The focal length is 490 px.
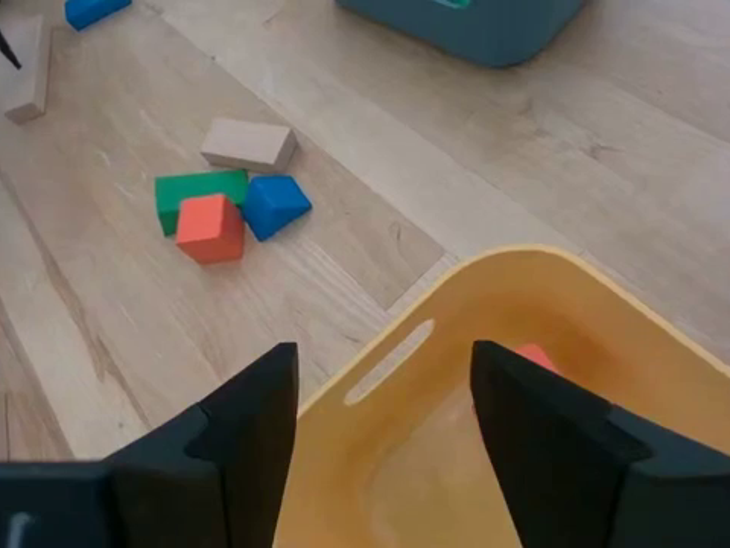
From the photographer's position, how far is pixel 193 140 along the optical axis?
351mm

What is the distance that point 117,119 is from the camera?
378mm

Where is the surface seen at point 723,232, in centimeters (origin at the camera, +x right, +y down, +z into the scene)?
(17.1, -2.0, 24.5)

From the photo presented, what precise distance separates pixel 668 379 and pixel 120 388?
0.898 feet

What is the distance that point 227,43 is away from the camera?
0.39m

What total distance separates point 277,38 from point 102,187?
0.569 ft

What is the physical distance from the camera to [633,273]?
0.809 ft

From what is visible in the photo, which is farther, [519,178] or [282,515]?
[519,178]

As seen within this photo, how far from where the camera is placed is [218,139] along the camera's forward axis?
327 millimetres

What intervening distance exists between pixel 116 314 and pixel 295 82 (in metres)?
0.20

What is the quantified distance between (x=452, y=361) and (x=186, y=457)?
0.613 ft

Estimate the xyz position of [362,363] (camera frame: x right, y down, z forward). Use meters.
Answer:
(-0.001, 0.032, 0.178)

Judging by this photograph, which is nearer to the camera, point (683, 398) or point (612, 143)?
point (683, 398)

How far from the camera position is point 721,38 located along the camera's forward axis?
287 mm

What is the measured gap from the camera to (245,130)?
0.33 m

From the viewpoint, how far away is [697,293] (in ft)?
0.78

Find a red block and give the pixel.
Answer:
(536,356)

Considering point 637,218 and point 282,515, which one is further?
point 637,218
